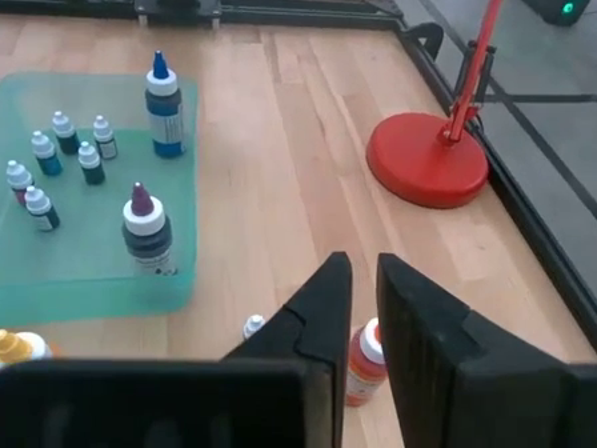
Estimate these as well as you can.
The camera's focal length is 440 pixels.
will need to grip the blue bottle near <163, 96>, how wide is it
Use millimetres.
33
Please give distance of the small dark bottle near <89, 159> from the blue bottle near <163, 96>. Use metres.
0.092
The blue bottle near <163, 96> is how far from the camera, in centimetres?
41.8
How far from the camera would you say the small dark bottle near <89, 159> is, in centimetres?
41.3
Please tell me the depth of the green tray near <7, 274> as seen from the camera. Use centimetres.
35.8
